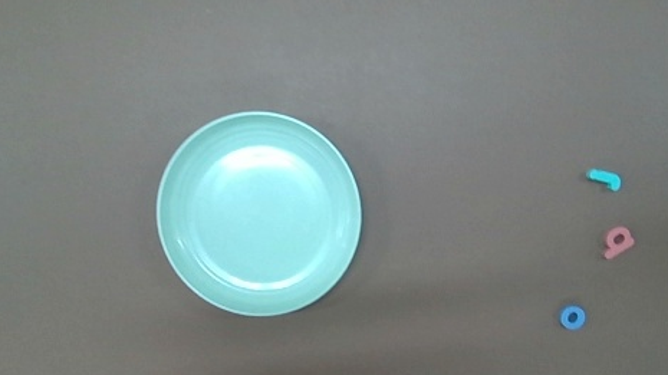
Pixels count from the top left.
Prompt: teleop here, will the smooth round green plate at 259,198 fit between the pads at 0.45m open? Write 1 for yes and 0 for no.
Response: 1

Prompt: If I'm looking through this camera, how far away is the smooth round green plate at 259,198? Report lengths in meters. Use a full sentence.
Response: The smooth round green plate at 259,198 sits 0.556m from the camera.

